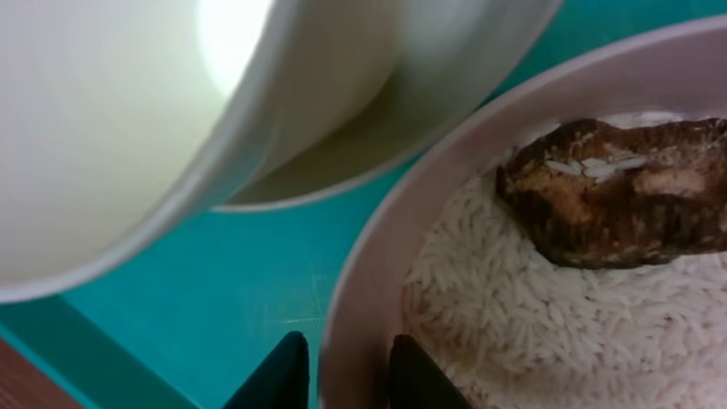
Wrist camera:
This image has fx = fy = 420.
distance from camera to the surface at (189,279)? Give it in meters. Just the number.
0.14

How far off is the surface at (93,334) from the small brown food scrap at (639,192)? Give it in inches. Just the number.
7

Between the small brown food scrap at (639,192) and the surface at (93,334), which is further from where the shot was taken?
surface at (93,334)

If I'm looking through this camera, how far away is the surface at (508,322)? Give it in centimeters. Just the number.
11

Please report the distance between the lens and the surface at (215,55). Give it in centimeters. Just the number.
11

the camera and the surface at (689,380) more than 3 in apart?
yes

